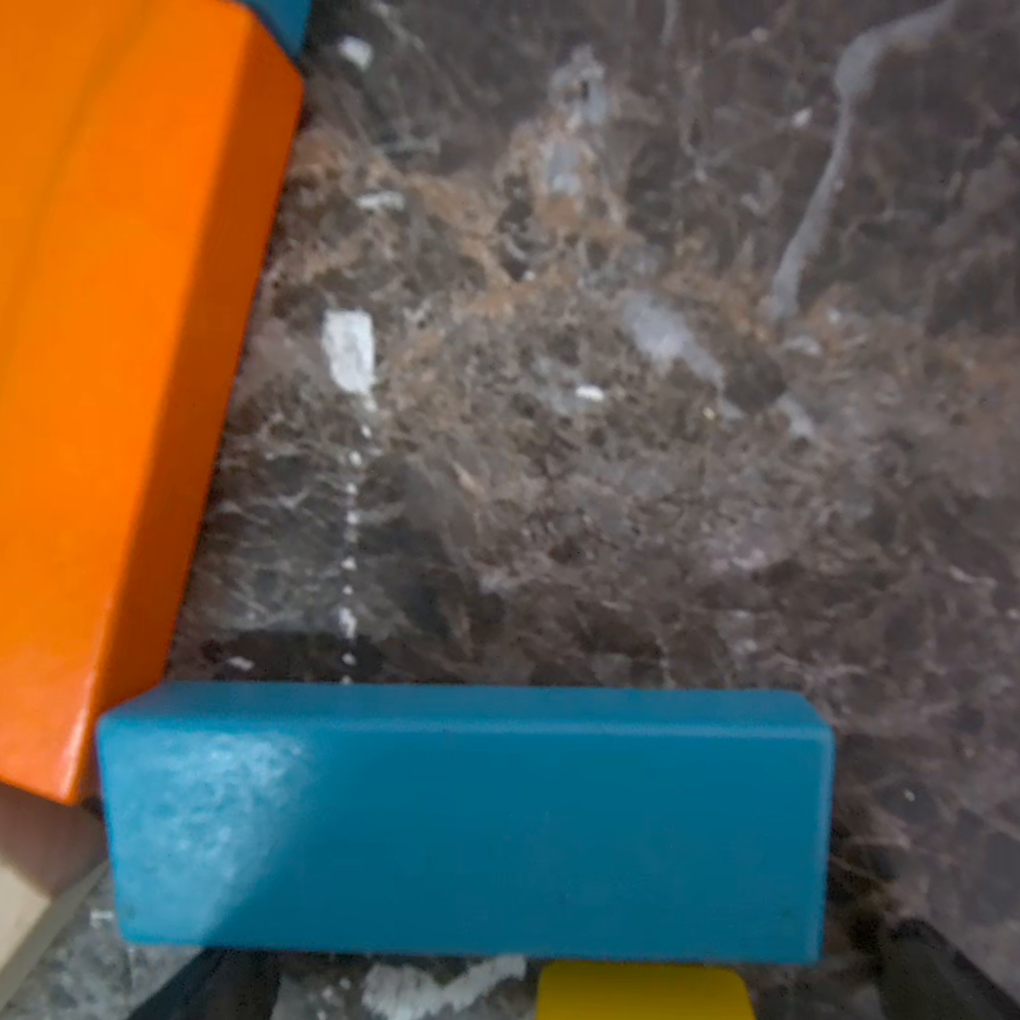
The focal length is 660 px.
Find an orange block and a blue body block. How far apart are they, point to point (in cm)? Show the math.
Orange block: pixel (136, 103), depth ≈ 7.0 cm
Blue body block: pixel (318, 818), depth ≈ 7.8 cm
Gap in the image plane ≈ 7.5 cm
Depth gap = 7.8 - 7.0 = 0.8 cm
Distance = √(gap in the image plane² + depth gap²) = √(7.5² + 0.8²) = 7.5 cm
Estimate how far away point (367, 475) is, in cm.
8.9
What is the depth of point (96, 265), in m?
0.072
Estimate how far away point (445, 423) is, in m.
0.088
